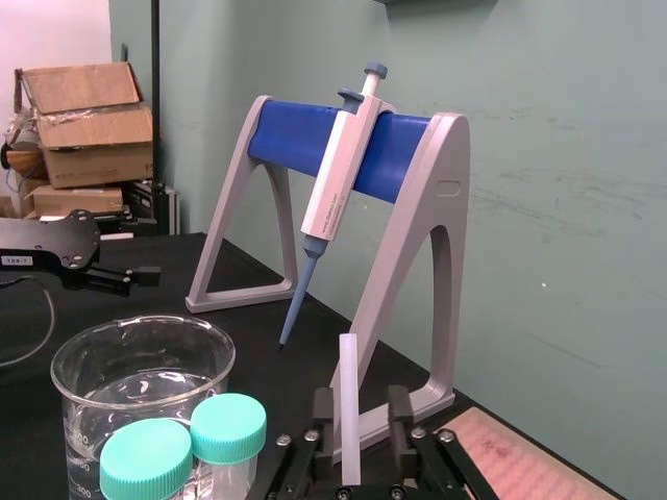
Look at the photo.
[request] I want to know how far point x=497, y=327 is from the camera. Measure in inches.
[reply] 27.2 in
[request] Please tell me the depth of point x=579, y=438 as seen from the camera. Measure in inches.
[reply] 24.0 in
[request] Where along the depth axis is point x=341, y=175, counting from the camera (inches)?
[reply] 12.9 in
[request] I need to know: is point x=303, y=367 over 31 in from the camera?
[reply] no
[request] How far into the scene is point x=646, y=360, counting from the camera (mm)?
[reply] 536 mm
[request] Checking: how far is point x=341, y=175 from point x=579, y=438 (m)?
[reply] 0.568 m
